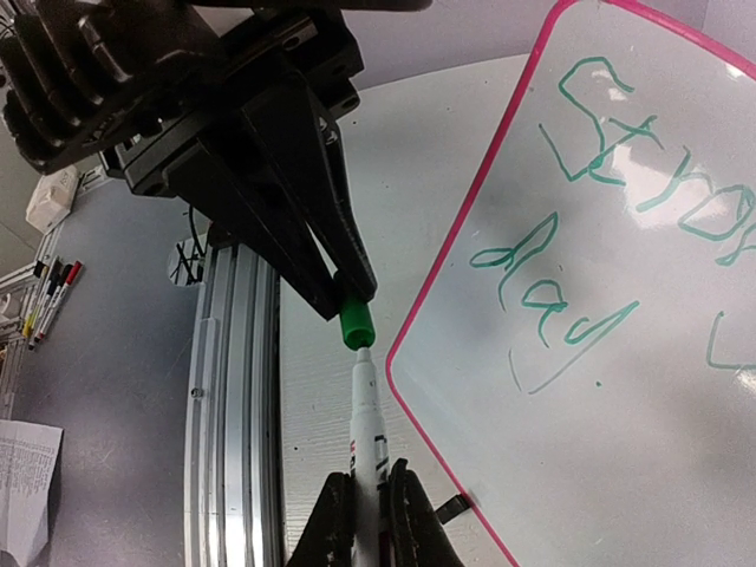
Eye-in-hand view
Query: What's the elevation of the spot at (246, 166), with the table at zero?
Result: 25.4 cm
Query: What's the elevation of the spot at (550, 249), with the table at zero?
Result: 16.8 cm
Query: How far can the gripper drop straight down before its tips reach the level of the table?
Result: 22.6 cm
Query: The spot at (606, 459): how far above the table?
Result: 12.1 cm
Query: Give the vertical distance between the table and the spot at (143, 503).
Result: 0.0 cm
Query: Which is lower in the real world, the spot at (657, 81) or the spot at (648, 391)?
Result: the spot at (648, 391)
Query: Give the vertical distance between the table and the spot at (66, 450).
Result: 0.0 cm
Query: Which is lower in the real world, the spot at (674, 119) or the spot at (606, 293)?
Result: the spot at (606, 293)
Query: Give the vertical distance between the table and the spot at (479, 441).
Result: 6.3 cm
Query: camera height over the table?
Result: 32.9 cm
